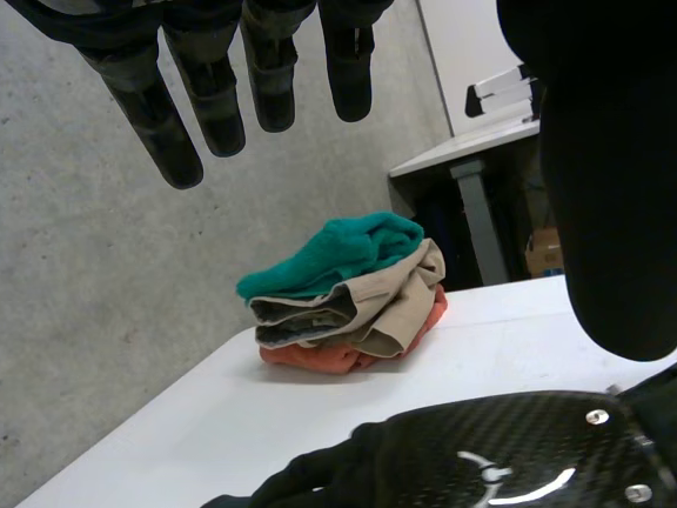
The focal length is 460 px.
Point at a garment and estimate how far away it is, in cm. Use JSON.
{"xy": [403, 285], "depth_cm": 55.6}
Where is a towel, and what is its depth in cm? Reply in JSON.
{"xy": [335, 359], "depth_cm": 55.3}
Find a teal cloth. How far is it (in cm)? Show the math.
Position in the image: (352, 247)
Opposite edges: (318, 233), (339, 283)
Size in pixels = √((339 - 318)² + (283 - 233)²) = 54 px
Real size ≈ 6.0 cm
Depth = focal length × real size / size in pixels = 460 × 6.0 / 54 = 51.1 cm
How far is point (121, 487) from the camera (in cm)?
50.4
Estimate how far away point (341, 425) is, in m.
0.474
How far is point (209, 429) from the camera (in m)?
0.560
